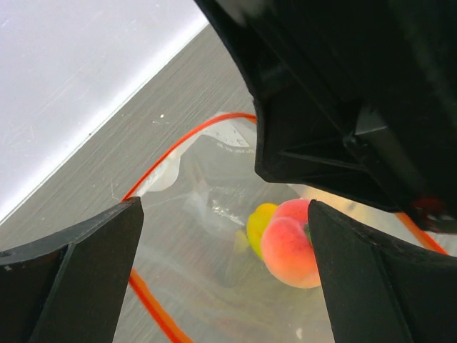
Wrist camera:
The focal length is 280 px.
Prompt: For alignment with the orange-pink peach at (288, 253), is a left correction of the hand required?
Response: no

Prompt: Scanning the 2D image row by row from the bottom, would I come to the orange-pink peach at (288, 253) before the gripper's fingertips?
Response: yes

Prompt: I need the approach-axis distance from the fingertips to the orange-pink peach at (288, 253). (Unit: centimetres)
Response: 2

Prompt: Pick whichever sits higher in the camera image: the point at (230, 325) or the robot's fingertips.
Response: the robot's fingertips

